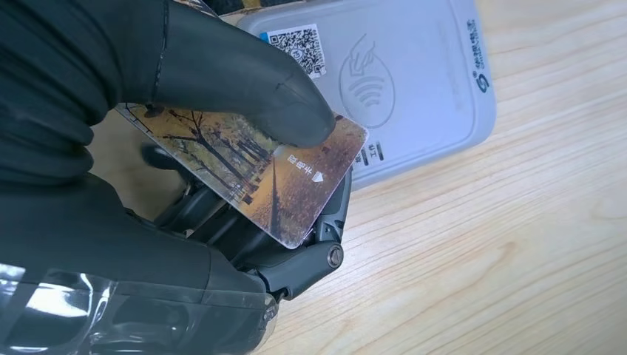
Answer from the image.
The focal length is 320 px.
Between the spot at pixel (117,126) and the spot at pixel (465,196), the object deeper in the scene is the spot at pixel (465,196).
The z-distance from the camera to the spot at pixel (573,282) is 22.9 centimetres.
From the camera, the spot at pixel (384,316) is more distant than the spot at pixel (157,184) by 3.2 centimetres.
